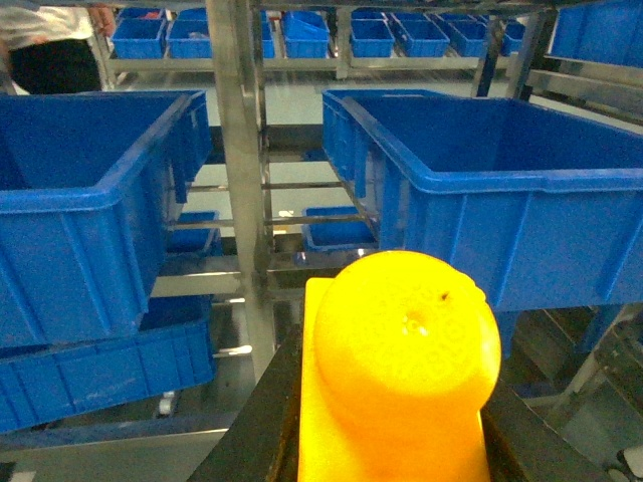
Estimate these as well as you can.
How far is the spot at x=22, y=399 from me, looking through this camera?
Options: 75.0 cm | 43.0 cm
75.0 cm
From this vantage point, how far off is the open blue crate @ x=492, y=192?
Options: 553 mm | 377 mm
377 mm
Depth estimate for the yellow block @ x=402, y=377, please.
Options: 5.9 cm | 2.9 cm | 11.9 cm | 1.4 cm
5.9 cm
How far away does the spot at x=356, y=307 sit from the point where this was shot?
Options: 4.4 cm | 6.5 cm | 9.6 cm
6.5 cm
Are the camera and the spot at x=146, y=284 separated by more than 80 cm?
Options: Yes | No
No
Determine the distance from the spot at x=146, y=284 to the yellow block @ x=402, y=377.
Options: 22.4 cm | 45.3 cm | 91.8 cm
45.3 cm
